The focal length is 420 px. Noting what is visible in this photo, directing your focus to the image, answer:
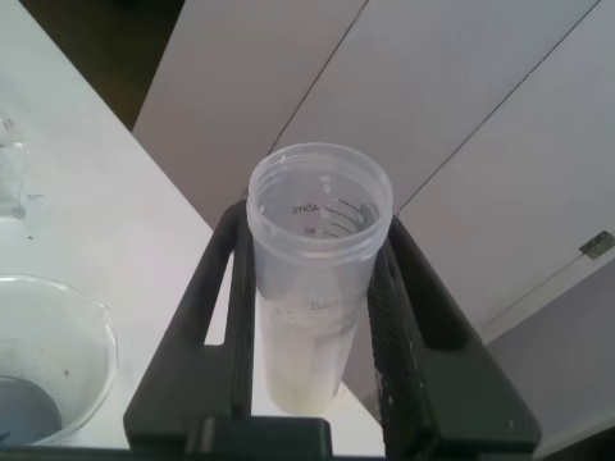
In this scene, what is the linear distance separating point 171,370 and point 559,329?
100.6cm

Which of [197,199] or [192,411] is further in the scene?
[197,199]

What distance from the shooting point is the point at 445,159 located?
3.309 feet

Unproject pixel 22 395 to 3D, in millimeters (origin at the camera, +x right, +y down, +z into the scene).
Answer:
(-165, 95, 225)

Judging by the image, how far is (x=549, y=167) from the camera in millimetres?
773

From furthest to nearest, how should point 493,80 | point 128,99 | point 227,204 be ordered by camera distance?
point 128,99, point 227,204, point 493,80

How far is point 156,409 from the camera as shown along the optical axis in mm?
64

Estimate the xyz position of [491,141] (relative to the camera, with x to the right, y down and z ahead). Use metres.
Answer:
(0.387, -0.188, 0.912)

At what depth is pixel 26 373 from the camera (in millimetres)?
222

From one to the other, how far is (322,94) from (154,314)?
2.940 ft

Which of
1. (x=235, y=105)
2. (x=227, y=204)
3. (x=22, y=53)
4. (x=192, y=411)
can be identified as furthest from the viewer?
(x=227, y=204)

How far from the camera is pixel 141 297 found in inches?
12.84

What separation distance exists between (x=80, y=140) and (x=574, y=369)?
0.952 m

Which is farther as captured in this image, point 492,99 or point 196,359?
point 492,99

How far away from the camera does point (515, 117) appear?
87.7cm

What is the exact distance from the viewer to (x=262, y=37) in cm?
106.7

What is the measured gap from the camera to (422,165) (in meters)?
1.036

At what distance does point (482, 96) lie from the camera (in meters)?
0.936

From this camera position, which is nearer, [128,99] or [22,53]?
[22,53]

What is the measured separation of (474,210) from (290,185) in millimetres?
837

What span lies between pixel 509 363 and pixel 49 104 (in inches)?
39.46

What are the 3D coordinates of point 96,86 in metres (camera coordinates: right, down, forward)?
(-0.995, -0.681, 1.885)

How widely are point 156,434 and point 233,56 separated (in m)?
1.170
